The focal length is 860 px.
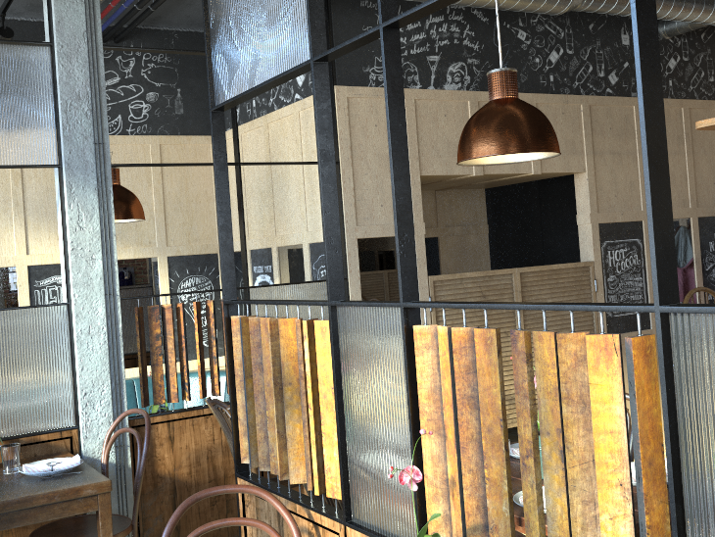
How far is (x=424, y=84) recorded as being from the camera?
5.25m

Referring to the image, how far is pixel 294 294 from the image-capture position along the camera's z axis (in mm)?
4766

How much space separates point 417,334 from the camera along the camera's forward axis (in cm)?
202

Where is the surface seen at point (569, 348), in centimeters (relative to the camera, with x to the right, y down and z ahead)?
(39, 15, 163)

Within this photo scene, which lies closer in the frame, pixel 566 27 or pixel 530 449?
pixel 530 449

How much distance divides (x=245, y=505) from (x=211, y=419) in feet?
5.16

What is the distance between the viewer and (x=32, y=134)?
4.04m

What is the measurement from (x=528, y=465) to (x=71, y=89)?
3.15m

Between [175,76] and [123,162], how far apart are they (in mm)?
767

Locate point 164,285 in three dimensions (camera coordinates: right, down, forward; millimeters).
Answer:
(-1392, 123, 6155)

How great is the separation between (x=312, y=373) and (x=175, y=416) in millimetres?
2084

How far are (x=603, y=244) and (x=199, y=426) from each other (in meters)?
3.11

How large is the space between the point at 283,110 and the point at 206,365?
6.64 feet

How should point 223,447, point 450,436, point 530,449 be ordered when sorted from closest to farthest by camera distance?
point 530,449 → point 450,436 → point 223,447

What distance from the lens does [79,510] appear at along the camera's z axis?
337cm

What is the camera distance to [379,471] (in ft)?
7.28

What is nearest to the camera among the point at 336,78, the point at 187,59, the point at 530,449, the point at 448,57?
the point at 530,449

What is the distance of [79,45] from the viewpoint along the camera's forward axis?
4103 mm

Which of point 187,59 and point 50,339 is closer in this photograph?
point 50,339

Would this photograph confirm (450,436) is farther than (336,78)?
No

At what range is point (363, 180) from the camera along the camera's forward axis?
4.99 meters

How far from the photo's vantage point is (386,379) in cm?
216

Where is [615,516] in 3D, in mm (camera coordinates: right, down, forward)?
(459, 441, 1572)
